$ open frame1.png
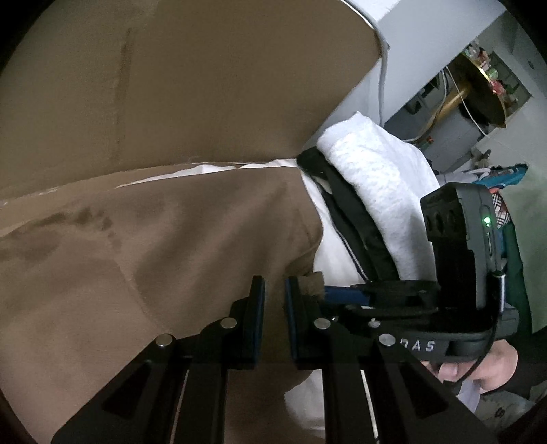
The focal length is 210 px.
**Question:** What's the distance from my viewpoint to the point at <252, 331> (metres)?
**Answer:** 0.079

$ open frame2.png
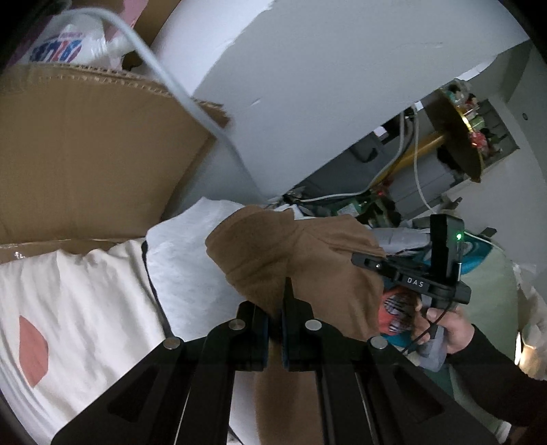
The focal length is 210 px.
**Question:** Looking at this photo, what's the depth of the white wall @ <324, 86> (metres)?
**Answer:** 0.139

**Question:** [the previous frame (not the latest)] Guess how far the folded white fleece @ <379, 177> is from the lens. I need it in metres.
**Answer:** 0.182

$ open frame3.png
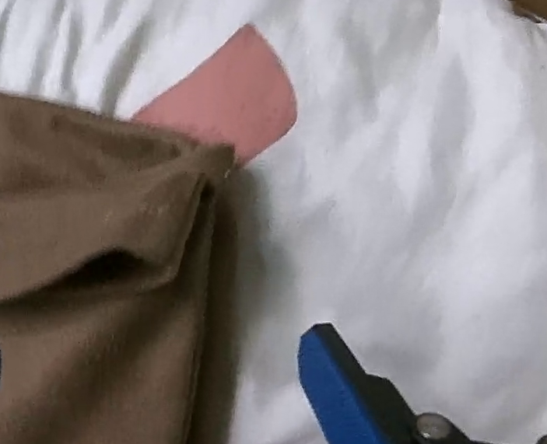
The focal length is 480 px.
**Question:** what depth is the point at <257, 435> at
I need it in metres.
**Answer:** 0.144

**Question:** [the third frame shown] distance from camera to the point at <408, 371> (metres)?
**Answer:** 0.149

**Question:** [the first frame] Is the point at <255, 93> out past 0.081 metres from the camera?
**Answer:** Yes

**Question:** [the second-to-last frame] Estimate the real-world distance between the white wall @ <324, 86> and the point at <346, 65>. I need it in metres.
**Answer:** 0.027

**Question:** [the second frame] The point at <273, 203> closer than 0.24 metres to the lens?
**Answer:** No

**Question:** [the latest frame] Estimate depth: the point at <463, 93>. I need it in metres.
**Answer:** 0.171

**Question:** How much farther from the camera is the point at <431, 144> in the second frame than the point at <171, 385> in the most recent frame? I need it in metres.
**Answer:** 0.612

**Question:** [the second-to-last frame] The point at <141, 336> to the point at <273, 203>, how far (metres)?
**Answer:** 0.263

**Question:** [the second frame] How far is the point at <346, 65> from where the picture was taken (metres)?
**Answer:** 0.121

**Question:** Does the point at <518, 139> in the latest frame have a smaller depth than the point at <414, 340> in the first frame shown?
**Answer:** No

